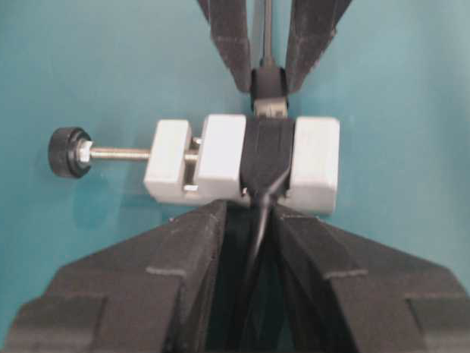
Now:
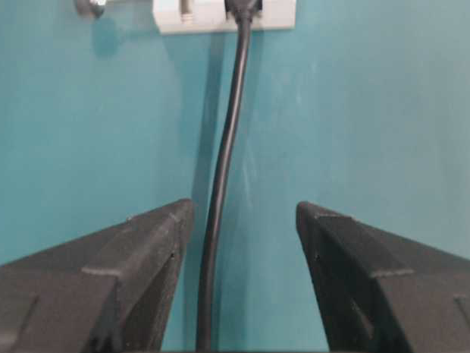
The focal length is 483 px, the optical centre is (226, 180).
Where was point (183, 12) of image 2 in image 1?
moved
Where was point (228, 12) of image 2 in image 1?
moved
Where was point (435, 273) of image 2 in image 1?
on the gripper
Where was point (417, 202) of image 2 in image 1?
out of view
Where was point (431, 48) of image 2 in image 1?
out of view
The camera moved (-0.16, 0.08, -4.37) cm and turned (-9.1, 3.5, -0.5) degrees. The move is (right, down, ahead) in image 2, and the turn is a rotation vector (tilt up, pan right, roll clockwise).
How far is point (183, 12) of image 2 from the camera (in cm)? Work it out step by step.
Same point in image 1: it moved, so can't triangulate
Estimated depth ≈ 23.2 cm
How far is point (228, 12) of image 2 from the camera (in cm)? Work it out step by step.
Same point in image 1: it moved, so can't triangulate
Estimated depth ≈ 23.0 cm
